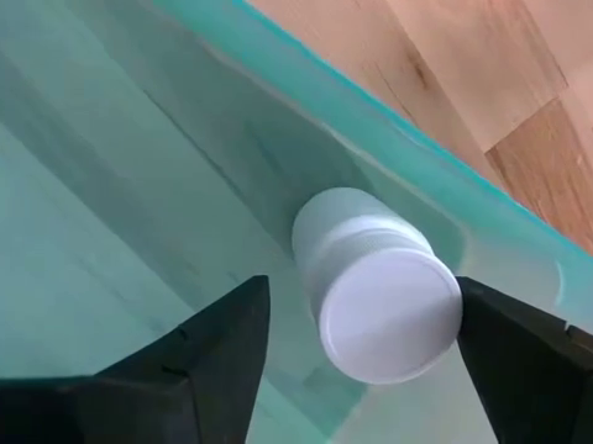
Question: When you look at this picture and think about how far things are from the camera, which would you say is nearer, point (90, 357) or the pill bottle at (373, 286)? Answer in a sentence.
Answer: The closer one is the pill bottle at (373, 286).

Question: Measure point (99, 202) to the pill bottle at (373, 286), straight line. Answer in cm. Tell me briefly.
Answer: About 10.8 centimeters.

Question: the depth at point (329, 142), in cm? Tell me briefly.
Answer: 14.8 centimeters from the camera.

